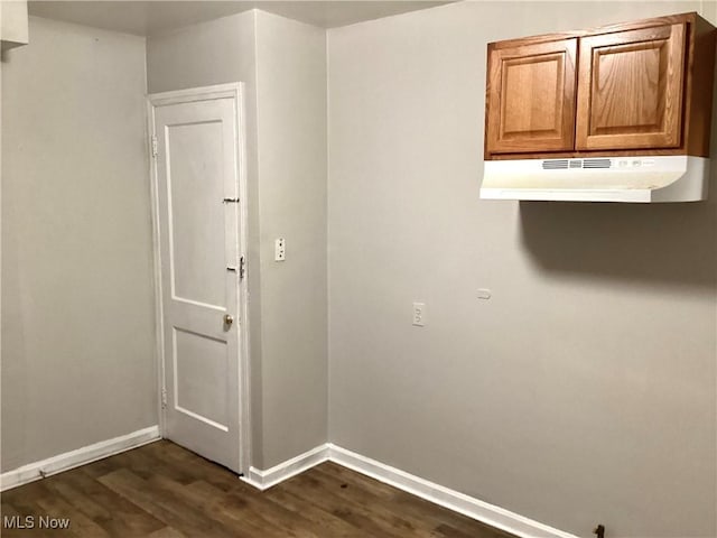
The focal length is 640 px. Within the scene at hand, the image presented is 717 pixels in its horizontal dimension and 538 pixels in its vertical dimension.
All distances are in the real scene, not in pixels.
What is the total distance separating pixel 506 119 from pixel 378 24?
116 cm

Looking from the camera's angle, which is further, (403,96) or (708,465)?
(403,96)

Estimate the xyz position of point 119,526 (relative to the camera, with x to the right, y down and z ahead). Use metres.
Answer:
(-1.15, 1.24, 3.08)

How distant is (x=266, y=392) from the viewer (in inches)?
136

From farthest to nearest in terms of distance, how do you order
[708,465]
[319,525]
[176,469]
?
[176,469] → [319,525] → [708,465]

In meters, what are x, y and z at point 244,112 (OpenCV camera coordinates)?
(-0.59, -0.81, 3.30)

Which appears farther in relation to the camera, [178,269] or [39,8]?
[178,269]

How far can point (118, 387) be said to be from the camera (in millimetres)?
3887

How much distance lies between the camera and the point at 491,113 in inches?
99.8

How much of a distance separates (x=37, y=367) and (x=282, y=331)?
1.35 m

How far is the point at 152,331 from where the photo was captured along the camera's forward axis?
403 cm

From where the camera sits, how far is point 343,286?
364cm

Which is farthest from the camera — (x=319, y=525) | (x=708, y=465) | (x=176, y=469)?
(x=176, y=469)

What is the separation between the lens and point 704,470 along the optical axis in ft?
8.17

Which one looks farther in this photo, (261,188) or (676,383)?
(261,188)

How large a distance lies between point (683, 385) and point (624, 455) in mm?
405

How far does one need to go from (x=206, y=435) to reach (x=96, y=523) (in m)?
0.82

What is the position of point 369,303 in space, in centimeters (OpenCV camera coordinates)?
(6, 19, 354)

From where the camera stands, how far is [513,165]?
251 cm

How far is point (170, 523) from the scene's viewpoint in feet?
10.2

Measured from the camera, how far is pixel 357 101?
11.3 feet

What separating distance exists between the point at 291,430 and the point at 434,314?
109 centimetres

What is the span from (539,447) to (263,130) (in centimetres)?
204
